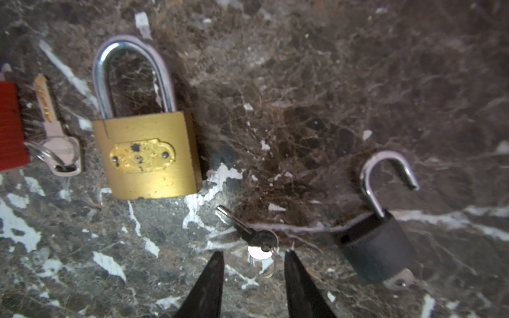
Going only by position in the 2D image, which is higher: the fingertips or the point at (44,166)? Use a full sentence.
The point at (44,166) is higher in the 2D image.
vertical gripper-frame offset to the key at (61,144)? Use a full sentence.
In the gripper frame, the vertical correction needed to align with the key at (61,144) is 1.9 in up.
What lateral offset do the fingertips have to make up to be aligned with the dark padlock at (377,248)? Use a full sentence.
The left/right gap between the gripper fingers and the dark padlock at (377,248) measures 2.6 in to the right.
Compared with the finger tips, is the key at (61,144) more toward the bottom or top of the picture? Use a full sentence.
The key at (61,144) is closer to the top edge than the finger tips.
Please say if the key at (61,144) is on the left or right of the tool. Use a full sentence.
Relative to my fingers, the key at (61,144) is on my left.
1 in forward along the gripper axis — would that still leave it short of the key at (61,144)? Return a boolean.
True
